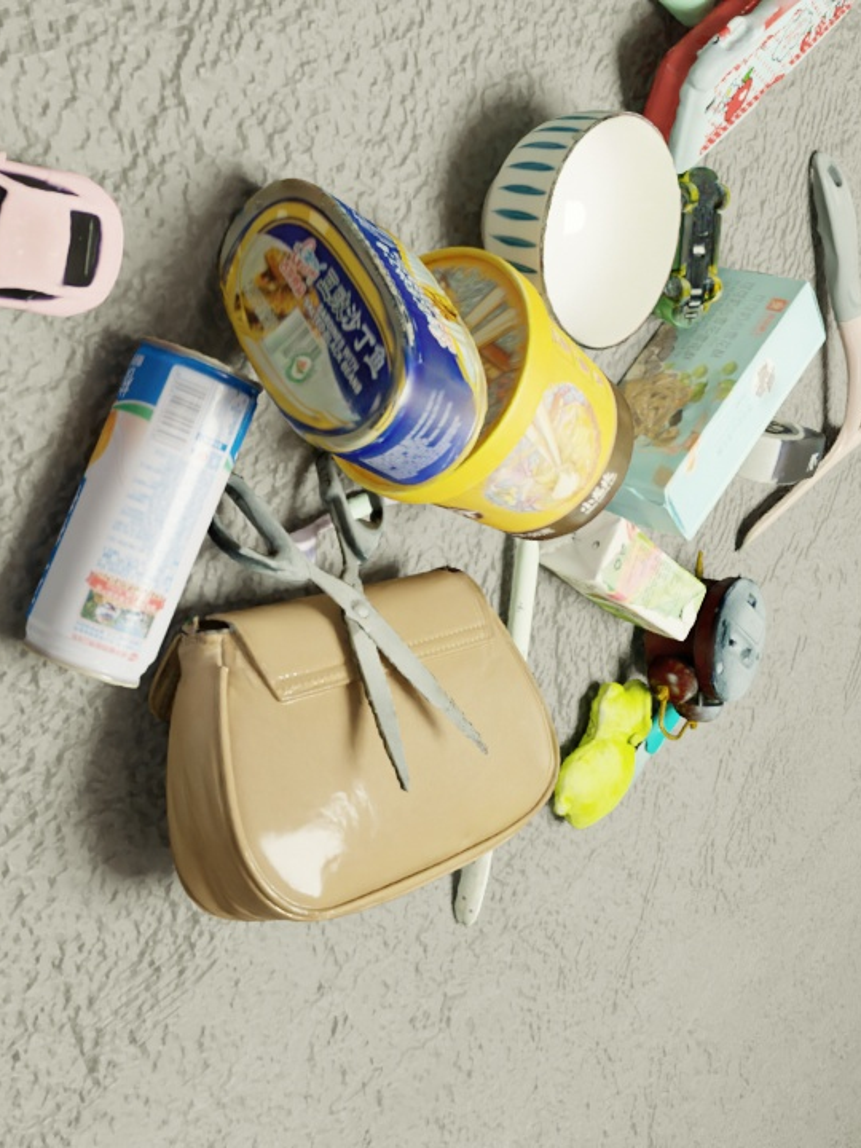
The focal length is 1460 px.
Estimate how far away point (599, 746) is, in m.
0.926
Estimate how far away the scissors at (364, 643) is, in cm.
65.6
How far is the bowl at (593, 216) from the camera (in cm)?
74.0
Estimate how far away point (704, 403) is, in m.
0.846
